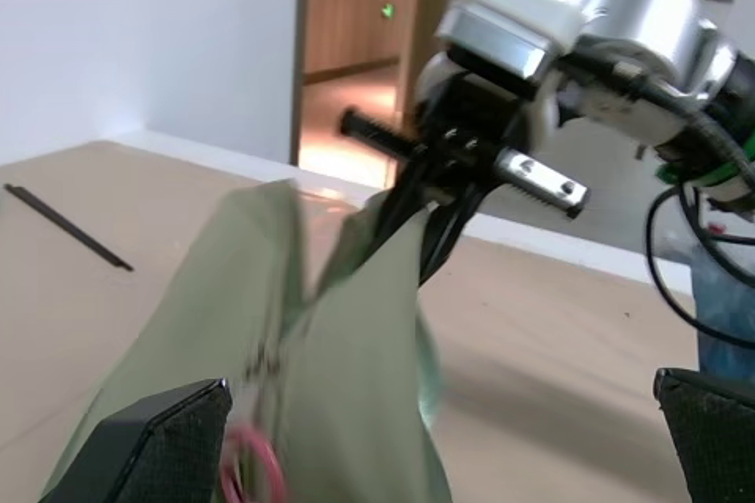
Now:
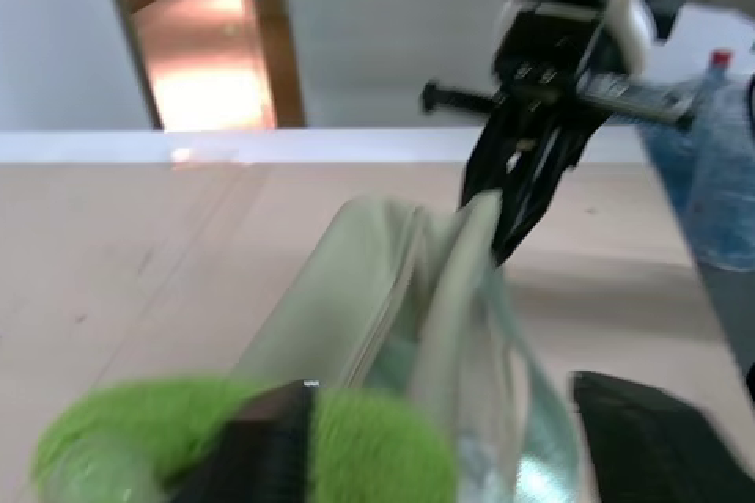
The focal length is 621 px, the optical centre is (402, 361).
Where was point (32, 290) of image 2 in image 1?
[168, 244]
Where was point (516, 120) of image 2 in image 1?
moved
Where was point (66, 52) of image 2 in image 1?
[245, 95]
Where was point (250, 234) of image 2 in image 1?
hidden
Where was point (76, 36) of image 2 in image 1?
[256, 86]
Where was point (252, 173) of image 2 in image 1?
hidden
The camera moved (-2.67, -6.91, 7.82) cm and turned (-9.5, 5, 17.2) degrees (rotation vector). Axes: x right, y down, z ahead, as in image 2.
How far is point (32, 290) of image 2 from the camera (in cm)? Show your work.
In image 1: (168, 244)
Lens distortion: too large to triangulate
Depth ≈ 44.3 cm
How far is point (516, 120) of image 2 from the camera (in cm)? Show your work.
In image 1: it moved, so can't triangulate
Depth ≈ 24.3 cm
